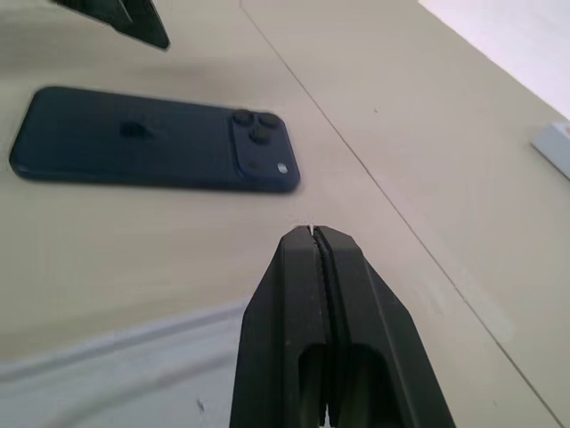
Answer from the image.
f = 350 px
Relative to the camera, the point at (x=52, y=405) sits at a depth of 12.0 centimeters.
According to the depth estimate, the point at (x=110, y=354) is 13.3 centimeters from the camera.
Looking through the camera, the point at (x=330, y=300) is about 6.6 centimeters away.
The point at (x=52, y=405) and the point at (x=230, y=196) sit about 12.5 centimeters from each other.
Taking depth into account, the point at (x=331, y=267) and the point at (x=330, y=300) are 0.8 centimeters apart.
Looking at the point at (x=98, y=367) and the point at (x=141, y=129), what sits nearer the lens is the point at (x=98, y=367).
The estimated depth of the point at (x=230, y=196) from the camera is 20.6 centimeters.
